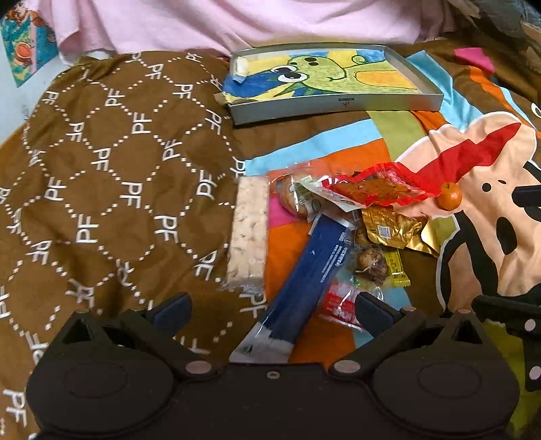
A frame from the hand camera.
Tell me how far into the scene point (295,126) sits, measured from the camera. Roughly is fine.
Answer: The distance between the lens and point (295,126) is 36 cm.
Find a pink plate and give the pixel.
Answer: No pink plate in view, so I can't say.
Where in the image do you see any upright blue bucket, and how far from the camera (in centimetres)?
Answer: I don't see the upright blue bucket anywhere in the frame.
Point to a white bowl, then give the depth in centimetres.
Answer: I can't spot any white bowl.
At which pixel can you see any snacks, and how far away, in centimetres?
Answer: (338,230), 25 cm
